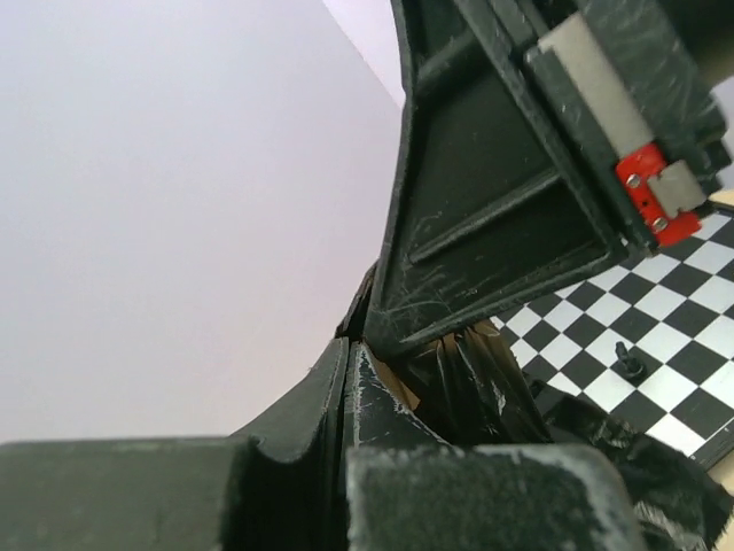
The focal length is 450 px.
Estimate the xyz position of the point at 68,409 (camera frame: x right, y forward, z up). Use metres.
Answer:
(-0.269, 0.389, -0.114)

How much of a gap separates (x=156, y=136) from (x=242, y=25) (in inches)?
7.27

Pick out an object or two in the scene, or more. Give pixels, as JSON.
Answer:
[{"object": "film", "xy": [499, 385]}]

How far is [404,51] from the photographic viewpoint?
107mm

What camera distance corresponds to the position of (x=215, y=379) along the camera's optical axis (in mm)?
477

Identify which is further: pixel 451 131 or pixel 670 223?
pixel 451 131

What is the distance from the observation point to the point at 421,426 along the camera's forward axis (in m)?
0.082

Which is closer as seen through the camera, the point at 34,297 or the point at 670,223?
the point at 670,223

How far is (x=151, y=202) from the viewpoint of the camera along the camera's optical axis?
0.449m

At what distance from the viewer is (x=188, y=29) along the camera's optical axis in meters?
0.487

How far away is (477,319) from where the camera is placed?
0.124m

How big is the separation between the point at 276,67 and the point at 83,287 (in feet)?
1.131

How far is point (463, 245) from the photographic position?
0.123m

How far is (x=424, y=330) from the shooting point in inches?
5.32

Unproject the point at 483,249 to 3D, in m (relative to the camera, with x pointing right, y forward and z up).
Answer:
(0.030, 0.121, 0.008)

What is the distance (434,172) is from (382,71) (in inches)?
23.86

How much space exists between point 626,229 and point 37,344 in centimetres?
45.0

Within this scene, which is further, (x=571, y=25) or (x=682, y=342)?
(x=682, y=342)
